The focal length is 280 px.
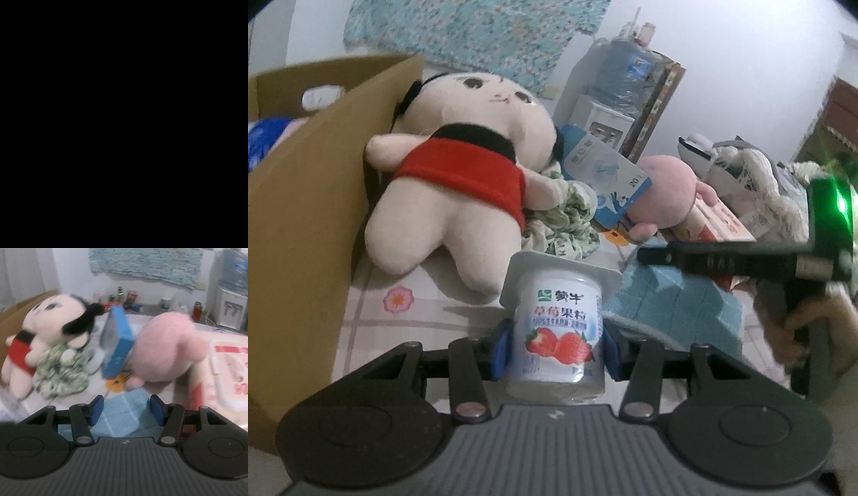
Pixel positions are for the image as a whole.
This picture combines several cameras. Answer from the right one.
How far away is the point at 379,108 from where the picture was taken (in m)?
0.154

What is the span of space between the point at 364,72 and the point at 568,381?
1.274 ft

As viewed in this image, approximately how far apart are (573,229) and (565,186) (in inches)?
1.53

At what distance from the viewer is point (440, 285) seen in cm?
17.6

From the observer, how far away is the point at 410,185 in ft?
0.498

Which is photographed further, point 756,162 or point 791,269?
point 756,162

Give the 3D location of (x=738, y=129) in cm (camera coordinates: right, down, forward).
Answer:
(137.0, -97.9, 165.9)

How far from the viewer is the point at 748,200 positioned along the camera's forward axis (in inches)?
15.02

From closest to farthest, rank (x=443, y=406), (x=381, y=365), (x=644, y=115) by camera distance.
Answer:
(x=381, y=365) → (x=443, y=406) → (x=644, y=115)

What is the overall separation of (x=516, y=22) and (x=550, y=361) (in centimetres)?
163.8

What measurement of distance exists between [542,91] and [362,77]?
1419mm

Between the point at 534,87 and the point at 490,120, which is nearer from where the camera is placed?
the point at 490,120

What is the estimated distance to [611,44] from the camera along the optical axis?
3.897 ft

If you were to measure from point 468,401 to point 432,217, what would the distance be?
12.4 centimetres

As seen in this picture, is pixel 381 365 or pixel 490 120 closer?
pixel 381 365

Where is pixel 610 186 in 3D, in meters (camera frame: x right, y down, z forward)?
(0.055, -0.075, 0.280)

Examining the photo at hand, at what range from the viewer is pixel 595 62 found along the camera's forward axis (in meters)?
1.336

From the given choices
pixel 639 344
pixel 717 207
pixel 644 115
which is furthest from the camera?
pixel 644 115

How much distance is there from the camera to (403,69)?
0.600ft

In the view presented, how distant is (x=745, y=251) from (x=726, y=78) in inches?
78.86

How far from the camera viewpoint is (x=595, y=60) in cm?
132.5

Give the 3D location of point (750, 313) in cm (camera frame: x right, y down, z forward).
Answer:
(25.6, 7.1, 30.6)

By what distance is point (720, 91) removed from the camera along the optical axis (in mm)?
1442
